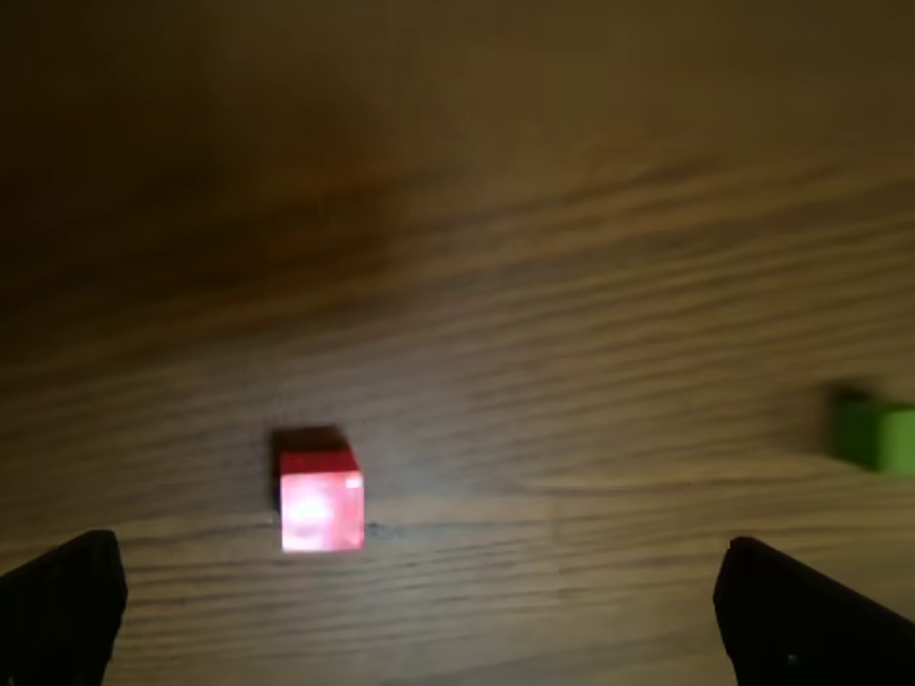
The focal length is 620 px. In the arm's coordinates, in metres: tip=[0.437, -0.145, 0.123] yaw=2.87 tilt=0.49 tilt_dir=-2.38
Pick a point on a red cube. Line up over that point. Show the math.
Red cube: pixel (321, 475)
Where the gripper would land: (339, 424)
Offset right in the picture ≈ -0.008 m
Offset up in the picture ≈ -0.011 m
Picture right, in the arm's axes = (cos(yaw), sin(yaw)) = (cos(2.87), sin(2.87)) = (-0.963, 0.268)
Picture up, in the arm's axes = (-sin(yaw), cos(yaw)) = (-0.268, -0.963)
Move = offset right × picture right + offset up × picture up = -0.008 × (-0.963, 0.268) + (-0.011) × (-0.268, -0.963) = (0.011, 0.008) m
Goal = tip + move = (0.437, -0.145) + (0.011, 0.008) = (0.448, -0.137) m
Length of the move = √(0.011² + 0.008²) = 0.014 m
Lined up before moving (within 0.02 m)? 0.014 < 0.02, so yes
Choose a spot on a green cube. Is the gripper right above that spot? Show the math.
Green cube: pixel (889, 435)
Where the gripper would land: (339, 424)
Offset right in the picture ≈ 0.216 m
Offset up in the picture ≈ -0.004 m
Picture right, in the arm's axes = (cos(yaw), sin(yaw)) = (cos(2.87), sin(2.87)) = (-0.963, 0.268)
Picture up, in the arm's axes = (-sin(yaw), cos(yaw)) = (-0.268, -0.963)
Move = offset right × picture right + offset up × picture up = 0.216 × (-0.963, 0.268) + (-0.004) × (-0.268, -0.963) = (-0.207, 0.062) m
Goal = tip + move = (0.437, -0.145) + (-0.207, 0.062) = (0.230, -0.083) m
Length of the move = √((-0.207)² + 0.062²) = 0.216 m
Lined up (within 0.02 m)? 0.216 ≥ 0.02, so no
